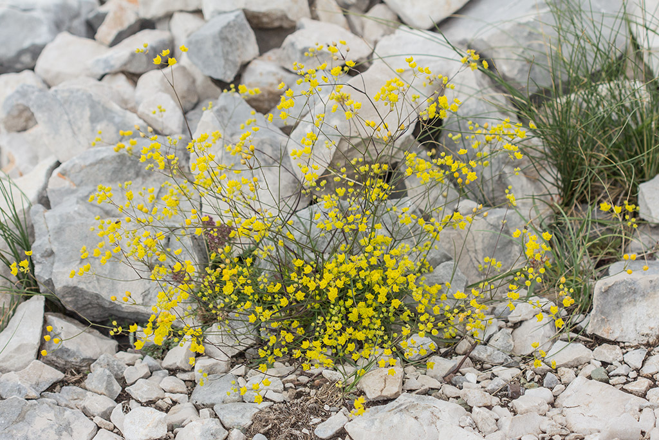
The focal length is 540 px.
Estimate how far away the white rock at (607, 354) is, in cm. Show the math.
Edges: (592, 351), (622, 356)
Physical span ~ 12.6 cm
Apparent span = sqrt((622 - 592)**2 + (356 - 351)**2) = 30 px
Depth = focal length * physical span / apparent span = 540 * 12.6 / 30 = 226.8 cm
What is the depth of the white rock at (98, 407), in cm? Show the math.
Edges: (82, 401), (110, 414)
Physical span ~ 12.2 cm
Apparent span = sqrt((110 - 82)**2 + (414 - 401)**2) = 31 px
Depth = focal length * physical span / apparent span = 540 * 12.2 / 31 = 212.5 cm
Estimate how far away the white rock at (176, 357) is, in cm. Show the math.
Edges: (165, 356), (194, 356)
Physical span ~ 13.1 cm
Apparent span = 194 - 165 = 29 px
Depth = focal length * physical span / apparent span = 540 * 13.1 / 29 = 243.9 cm
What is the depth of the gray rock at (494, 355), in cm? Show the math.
Edges: (472, 350), (518, 365)
Physical span ~ 20.7 cm
Apparent span = sqrt((518 - 472)**2 + (365 - 350)**2) = 48 px
Depth = focal length * physical span / apparent span = 540 * 20.7 / 48 = 232.9 cm
